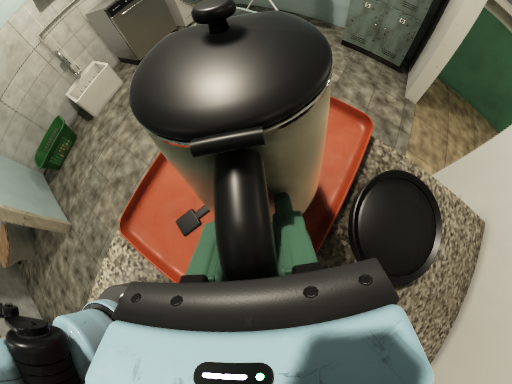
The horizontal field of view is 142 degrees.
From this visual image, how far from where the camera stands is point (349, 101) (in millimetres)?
1360

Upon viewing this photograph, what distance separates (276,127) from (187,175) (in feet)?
0.22

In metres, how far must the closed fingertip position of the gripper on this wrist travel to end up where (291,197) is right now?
0.03

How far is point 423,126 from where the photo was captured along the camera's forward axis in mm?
1254

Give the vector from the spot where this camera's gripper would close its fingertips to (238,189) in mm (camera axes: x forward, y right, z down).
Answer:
(-73, -7, -16)

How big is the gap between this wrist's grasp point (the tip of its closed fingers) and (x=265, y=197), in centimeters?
6.9

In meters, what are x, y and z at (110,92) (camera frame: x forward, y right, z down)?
(1.612, -1.516, -1.037)

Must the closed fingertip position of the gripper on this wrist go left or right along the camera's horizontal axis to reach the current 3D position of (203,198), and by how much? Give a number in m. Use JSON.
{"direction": "left", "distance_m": 0.043}

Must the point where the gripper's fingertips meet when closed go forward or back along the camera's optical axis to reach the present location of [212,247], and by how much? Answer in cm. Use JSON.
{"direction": "back", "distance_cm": 5.4}

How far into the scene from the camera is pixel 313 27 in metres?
0.09

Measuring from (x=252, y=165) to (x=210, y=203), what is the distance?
3.64 inches

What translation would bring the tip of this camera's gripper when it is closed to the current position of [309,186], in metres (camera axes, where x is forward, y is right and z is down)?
(0.023, 0.046, -0.020)

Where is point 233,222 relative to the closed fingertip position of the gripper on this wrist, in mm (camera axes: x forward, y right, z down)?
(-77, -8, -4)

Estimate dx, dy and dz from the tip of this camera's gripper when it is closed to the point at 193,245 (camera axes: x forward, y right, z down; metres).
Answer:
(0.148, -0.096, 0.067)

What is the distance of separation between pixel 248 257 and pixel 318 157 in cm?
9.9

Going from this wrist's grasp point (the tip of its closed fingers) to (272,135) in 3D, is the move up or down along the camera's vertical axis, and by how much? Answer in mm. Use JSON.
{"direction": "up", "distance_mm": 39}

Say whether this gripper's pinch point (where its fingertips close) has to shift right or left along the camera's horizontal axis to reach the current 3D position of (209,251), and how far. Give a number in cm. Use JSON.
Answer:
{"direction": "left", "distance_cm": 2.3}

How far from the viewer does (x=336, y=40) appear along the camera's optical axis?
1564 millimetres

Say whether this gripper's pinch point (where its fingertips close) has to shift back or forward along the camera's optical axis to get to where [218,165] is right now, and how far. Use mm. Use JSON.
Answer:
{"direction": "back", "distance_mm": 65}

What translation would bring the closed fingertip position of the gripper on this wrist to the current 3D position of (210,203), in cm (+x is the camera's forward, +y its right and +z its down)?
(1.6, -3.8, -0.6)
